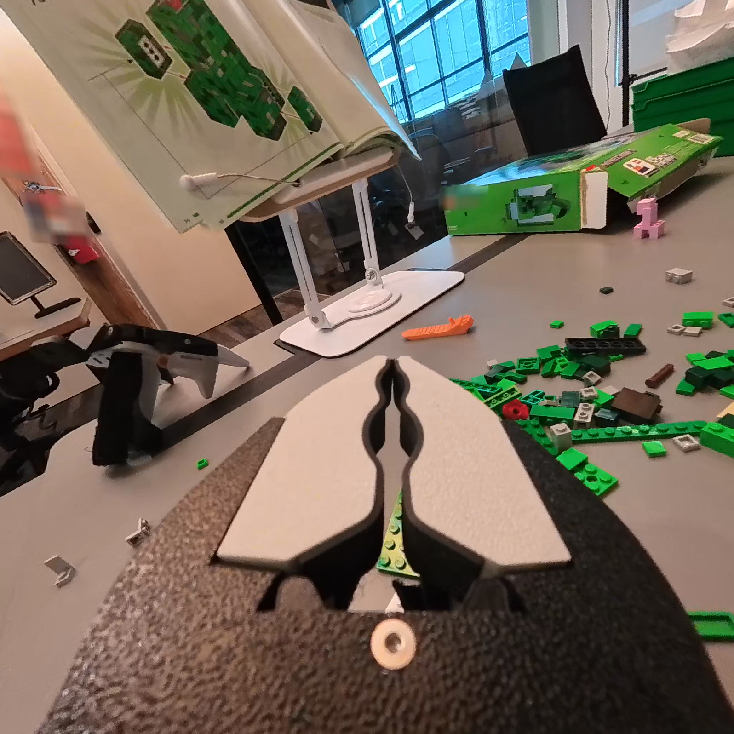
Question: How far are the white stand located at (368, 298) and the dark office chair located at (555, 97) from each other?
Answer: Approximately 142.2 cm.

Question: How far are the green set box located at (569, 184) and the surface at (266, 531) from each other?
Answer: Approximately 55.5 cm.

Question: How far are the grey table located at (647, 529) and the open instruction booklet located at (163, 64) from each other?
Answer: Approximately 42.0 cm.

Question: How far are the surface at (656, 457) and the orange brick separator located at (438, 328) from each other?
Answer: Approximately 22.5 cm.

